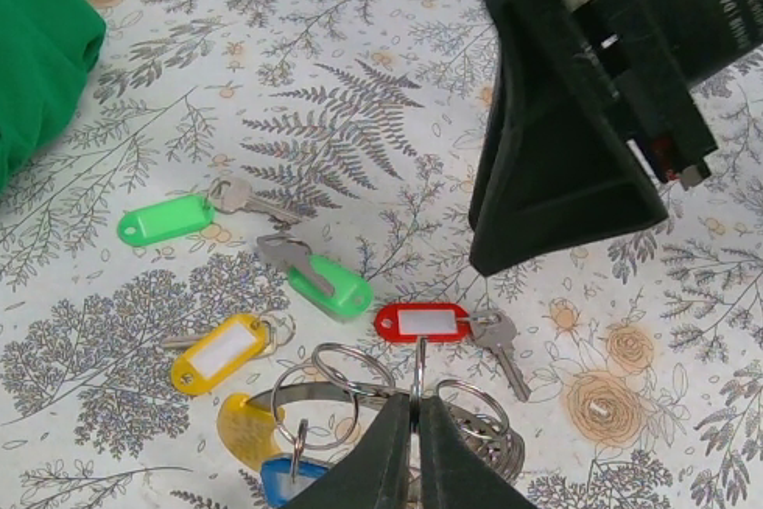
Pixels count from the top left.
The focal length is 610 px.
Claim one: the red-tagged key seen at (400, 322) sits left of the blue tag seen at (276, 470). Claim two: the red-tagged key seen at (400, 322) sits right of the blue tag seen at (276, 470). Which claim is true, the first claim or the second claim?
The second claim
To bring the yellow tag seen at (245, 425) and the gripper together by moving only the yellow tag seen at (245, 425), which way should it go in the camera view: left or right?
Right
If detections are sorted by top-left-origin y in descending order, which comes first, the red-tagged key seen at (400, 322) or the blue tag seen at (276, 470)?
The blue tag
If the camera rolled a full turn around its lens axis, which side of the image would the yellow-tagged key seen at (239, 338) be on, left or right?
Left
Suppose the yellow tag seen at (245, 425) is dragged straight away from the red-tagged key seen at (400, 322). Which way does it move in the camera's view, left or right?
Left
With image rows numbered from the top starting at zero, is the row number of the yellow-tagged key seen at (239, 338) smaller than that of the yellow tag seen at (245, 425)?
Yes
